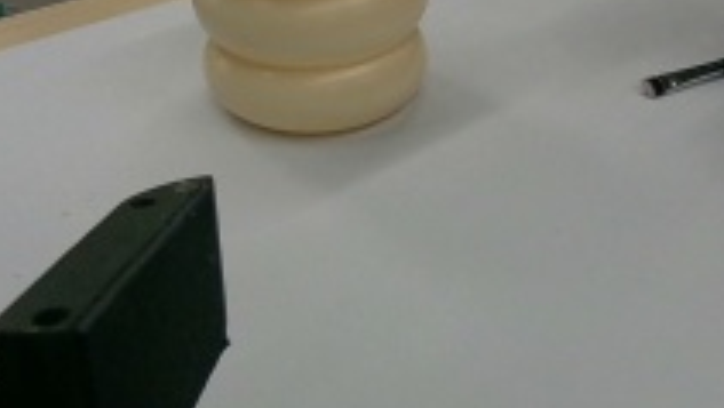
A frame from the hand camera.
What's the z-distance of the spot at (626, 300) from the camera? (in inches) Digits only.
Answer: 9.8
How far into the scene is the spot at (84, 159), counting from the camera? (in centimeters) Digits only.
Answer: 32.6
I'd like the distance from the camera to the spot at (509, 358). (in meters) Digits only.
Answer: 0.232
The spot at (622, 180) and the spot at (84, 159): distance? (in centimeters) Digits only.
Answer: 22.7
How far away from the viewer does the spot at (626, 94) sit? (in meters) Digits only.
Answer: 0.363
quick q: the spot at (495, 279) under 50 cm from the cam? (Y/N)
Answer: Y
